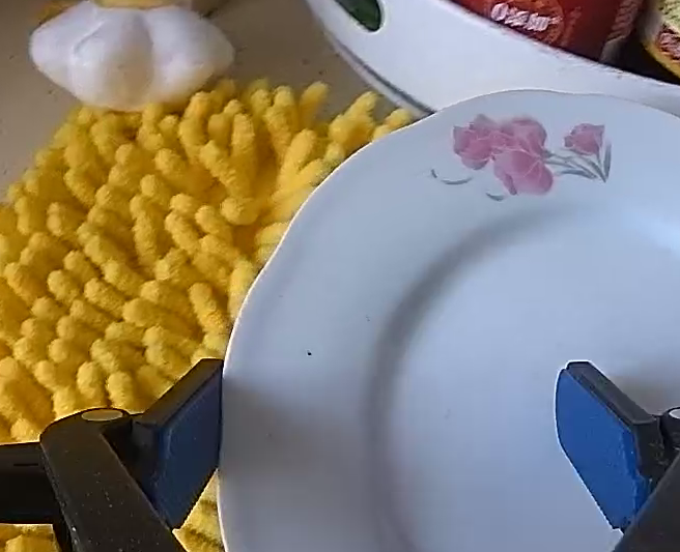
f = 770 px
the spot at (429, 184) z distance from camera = 17.2 centimetres
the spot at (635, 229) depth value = 17.8 centimetres
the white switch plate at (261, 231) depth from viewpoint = can't see any white switch plate
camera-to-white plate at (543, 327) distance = 17.1 centimetres
